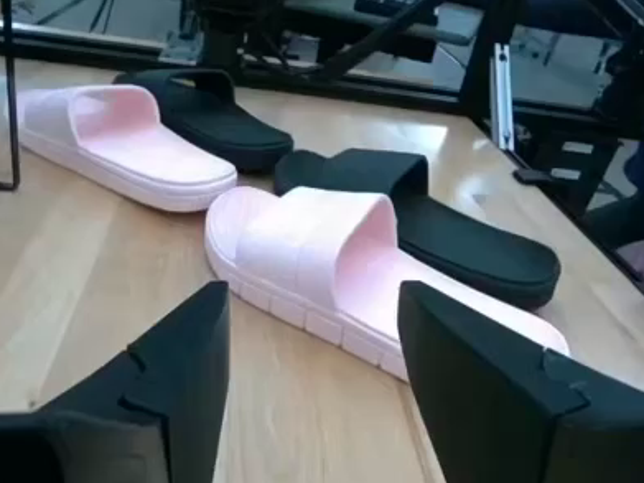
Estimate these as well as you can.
lateral gap to the black slide at (x=483, y=256) - Right by 0.146 m.
end effector tip to the pink slide at (x=91, y=127) distance - 0.402 m.
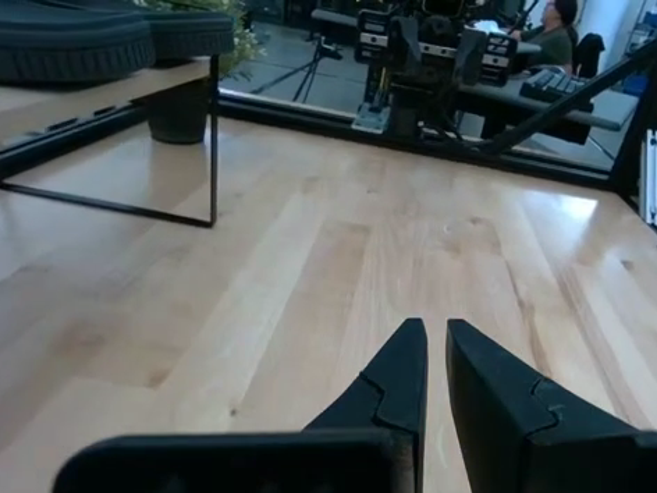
lateral gap to the black slide at (x=48, y=43) - Left by 0.167 m.
